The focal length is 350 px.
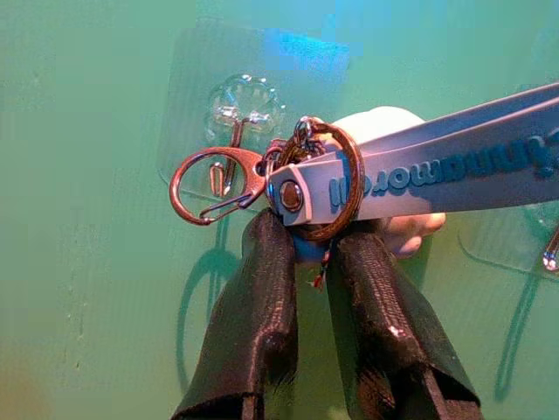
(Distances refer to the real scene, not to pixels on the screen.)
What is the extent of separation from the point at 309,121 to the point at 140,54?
0.226 feet

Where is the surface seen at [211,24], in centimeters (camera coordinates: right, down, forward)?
(-2.2, -5.9, 11.6)

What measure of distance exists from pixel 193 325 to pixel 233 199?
5.5 centimetres

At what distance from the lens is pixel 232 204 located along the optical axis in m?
0.115

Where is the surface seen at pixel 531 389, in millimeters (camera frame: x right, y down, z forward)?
(75, 55, 106)

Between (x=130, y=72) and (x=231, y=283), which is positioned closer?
(x=231, y=283)

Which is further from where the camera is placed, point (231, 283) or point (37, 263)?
point (37, 263)

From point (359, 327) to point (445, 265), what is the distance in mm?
52

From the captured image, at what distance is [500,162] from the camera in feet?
0.203

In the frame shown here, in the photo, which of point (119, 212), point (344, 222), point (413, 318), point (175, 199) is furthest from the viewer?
point (119, 212)

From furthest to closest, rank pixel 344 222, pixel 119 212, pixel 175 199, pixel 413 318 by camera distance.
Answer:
pixel 119 212 > pixel 175 199 > pixel 344 222 > pixel 413 318

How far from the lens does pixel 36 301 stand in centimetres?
14.7

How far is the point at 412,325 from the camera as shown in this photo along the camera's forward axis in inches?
2.42

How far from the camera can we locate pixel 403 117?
0.321 ft

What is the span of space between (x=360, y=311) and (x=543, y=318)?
0.074m

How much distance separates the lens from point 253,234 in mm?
88

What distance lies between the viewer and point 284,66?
0.111 metres

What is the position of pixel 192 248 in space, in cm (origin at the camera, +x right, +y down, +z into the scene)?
(-3.1, 1.5, 12.8)

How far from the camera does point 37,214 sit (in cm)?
14.1

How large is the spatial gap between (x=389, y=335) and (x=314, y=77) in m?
0.079

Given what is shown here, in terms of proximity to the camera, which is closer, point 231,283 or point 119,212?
point 231,283

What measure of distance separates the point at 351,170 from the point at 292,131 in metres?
0.031

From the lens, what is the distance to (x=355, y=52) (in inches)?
4.18
